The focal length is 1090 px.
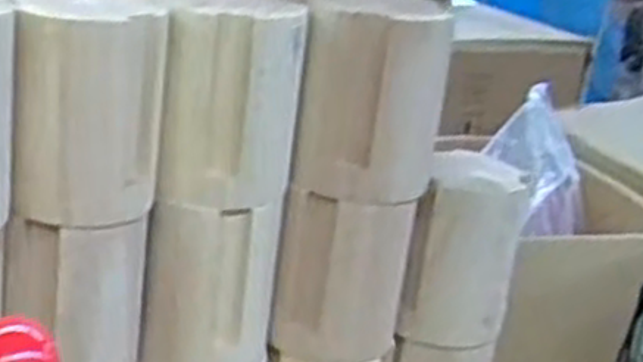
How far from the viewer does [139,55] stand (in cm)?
49.9

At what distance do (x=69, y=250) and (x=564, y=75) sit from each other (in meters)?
0.960

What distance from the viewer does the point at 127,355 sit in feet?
1.830

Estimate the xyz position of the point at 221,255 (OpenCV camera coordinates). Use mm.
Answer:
(-52, 38, 559)

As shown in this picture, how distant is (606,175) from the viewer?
0.930 meters

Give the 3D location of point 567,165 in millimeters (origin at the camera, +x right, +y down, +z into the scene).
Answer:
(186, -11, 850)

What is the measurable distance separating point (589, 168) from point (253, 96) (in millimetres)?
484

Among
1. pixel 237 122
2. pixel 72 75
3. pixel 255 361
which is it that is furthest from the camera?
pixel 255 361

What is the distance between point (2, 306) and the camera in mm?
517

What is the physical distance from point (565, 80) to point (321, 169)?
0.848m

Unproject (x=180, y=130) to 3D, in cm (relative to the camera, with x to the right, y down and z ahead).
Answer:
(-7.0, -2.5, 53.9)

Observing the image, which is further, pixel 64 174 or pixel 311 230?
pixel 311 230

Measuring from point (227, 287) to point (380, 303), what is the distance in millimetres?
94

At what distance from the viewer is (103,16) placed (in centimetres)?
48.5

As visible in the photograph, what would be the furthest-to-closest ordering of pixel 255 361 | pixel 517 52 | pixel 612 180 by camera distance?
pixel 517 52 → pixel 612 180 → pixel 255 361

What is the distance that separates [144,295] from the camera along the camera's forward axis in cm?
56.3

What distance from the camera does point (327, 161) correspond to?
57.8 cm

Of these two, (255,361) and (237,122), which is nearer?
(237,122)

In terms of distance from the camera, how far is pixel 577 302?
802 millimetres

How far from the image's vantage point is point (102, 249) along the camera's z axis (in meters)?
0.512

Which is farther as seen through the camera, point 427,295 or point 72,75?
point 427,295

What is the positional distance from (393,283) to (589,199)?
1.168 feet

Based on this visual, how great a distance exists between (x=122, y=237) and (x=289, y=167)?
0.106 m
